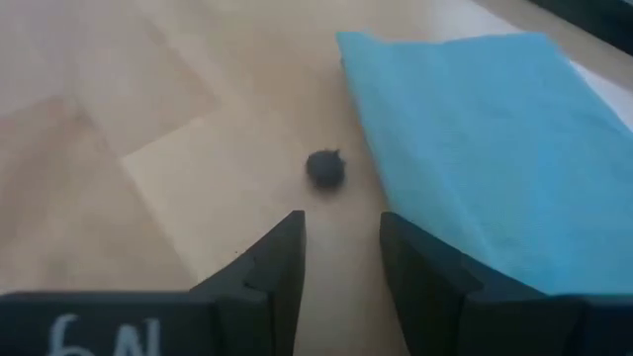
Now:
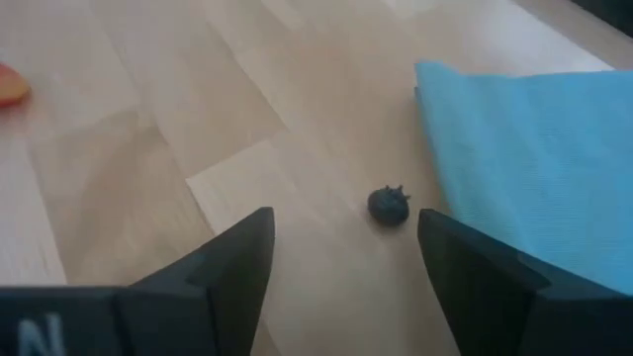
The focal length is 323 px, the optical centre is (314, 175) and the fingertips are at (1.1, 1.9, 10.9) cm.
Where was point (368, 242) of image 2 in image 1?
[309, 207]
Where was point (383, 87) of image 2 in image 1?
[312, 59]
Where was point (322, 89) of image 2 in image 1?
[255, 65]
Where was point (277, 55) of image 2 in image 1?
[210, 38]
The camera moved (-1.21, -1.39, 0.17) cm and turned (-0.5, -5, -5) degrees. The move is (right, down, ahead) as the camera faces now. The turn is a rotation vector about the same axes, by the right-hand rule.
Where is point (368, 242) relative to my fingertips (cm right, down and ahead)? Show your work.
Same point in image 1: (309, 207)
Lens distortion: small
Corrected for the turn = (309, 207) rotated by (0.5, 5, 5) degrees = (335, 205)
Parallax in y = 205 − 242 = -37 px
Pixels from centre = 205 − 175 = 30 px
Depth = (focal length × move down − pixels from centre × move ahead) ÷ parallax = (323 × (-1.39) − 30 × 0.17) ÷ (-37) = (-448.97 − 5.1) ÷ (-37) = -454.07 ÷ (-37) = 12.3 cm
Right of the camera = (x − centre x) × depth ÷ focal length = (368 − 314) × 12.3 ÷ 323 = 2.1 cm
Down from the camera = (y − centre y) × depth ÷ focal length = (242 − 175) × 12.3 ÷ 323 = 2.6 cm
Offset = (right, down, depth) − fingertips = (2.1, 2.6, 12.3) − (1.1, 1.9, 10.9) = (1.0, 0.7, 1.4) cm
Between the fingers? maybe
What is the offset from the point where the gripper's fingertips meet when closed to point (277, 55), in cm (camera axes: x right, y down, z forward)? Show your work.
Same point in image 1: (210, 38)
Lens distortion: small
Corrected for the turn = (210, 38) rotated by (0.5, 5, 5) degrees = (252, 31)
Parallax in x = 252 − 277 = -25 px
Pixels from centre = 252 − 314 = -62 px
Depth = (focal length × move right − pixels from centre × move ahead) ÷ parallax = (323 × (-1.21) − (-62) × 0.17) ÷ (-25) = (-390.83 − (-10.54)) ÷ (-25) = -380.29 ÷ (-25) = 15.2 cm
Right of the camera = (x − centre x) × depth ÷ focal length = (277 − 314) × 15.2 ÷ 323 = -1.7 cm
Down from the camera = (y − centre y) × depth ÷ focal length = (55 − 175) × 15.2 ÷ 323 = -5.6 cm
Offset = (right, down, depth) − fingertips = (-1.7, -5.6, 15.2) − (1.1, 1.9, 10.9) = (-2.8, -7.5, 4.3) cm
Between the fingers? no
